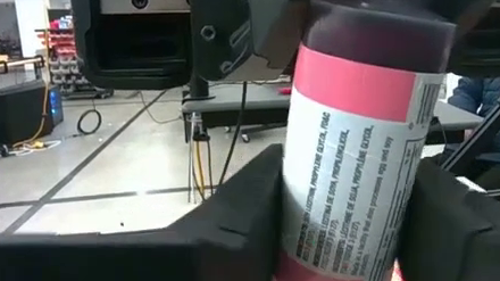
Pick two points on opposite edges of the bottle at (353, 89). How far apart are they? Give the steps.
Physical size ≈ 2.8 cm
Endpoints: (294, 78), (433, 105)
Apparent size = √((433 − 294)² + (105 − 78)²) = 142 px
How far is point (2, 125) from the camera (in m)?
3.350
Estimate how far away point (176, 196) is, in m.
2.521
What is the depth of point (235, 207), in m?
0.067
